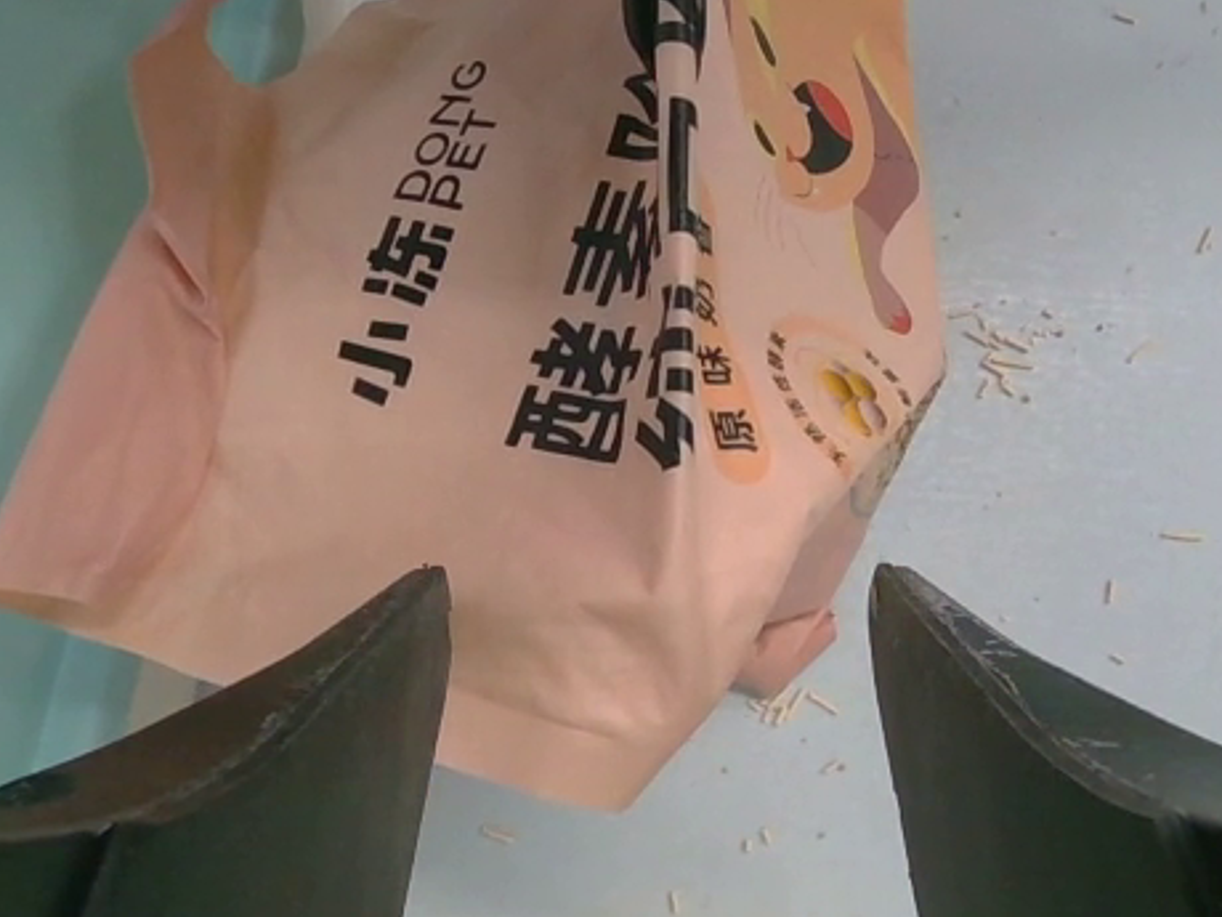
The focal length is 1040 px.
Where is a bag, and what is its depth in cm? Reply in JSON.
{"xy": [537, 296], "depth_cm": 17.8}
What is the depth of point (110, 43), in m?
0.217
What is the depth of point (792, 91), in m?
0.236
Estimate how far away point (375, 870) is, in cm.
11.4
